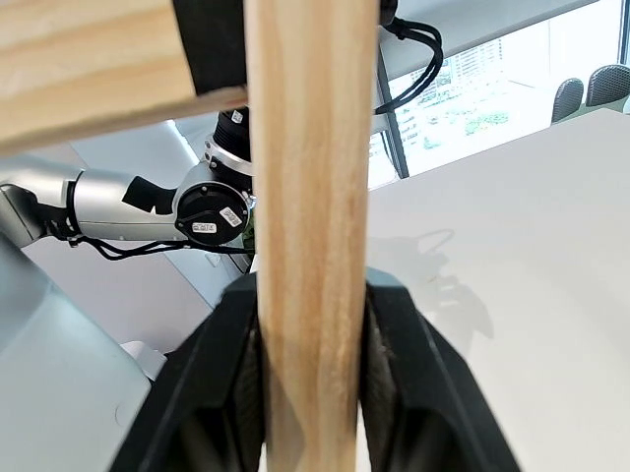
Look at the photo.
larger camera distance the spot at x=155, y=212 or the spot at x=514, y=394: The spot at x=155, y=212
distance from camera to the spot at x=607, y=201: 37.2 cm
distance the spot at x=607, y=201 to the spot at x=58, y=47: 52.5 cm
depth reading for the spot at x=437, y=223: 46.9 cm
the spot at x=26, y=69 depth: 7.4 cm
depth reading for the spot at x=58, y=47: 7.3 cm
